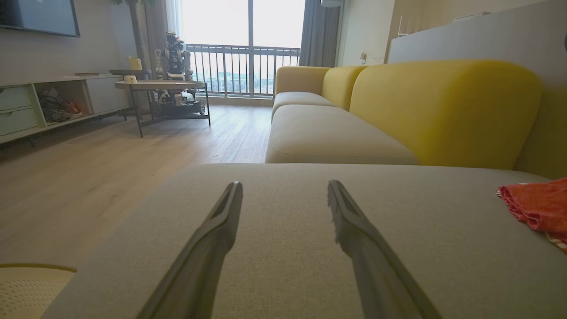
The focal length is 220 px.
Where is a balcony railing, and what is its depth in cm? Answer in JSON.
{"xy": [237, 68], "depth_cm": 385.1}
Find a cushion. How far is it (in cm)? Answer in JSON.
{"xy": [320, 134], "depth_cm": 88.8}
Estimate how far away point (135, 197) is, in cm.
109.1
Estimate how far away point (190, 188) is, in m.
0.44
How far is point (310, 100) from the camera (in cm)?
196.9
